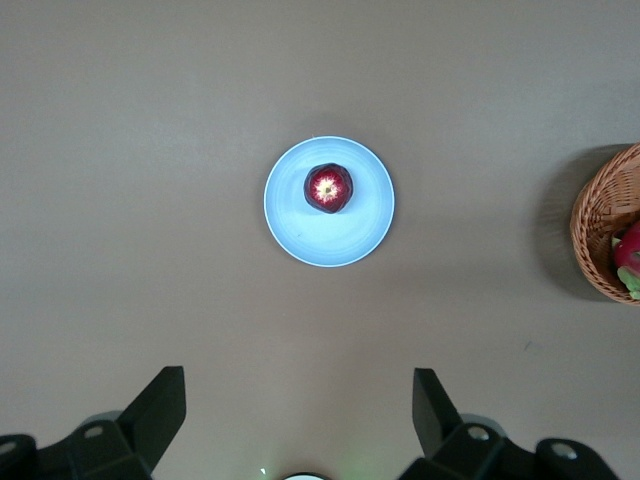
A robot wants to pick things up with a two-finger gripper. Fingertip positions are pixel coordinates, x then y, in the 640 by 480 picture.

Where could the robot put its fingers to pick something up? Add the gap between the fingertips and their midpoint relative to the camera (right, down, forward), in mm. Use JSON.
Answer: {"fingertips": [[298, 178], [357, 199]], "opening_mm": 89, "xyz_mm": [7, -79, 557]}

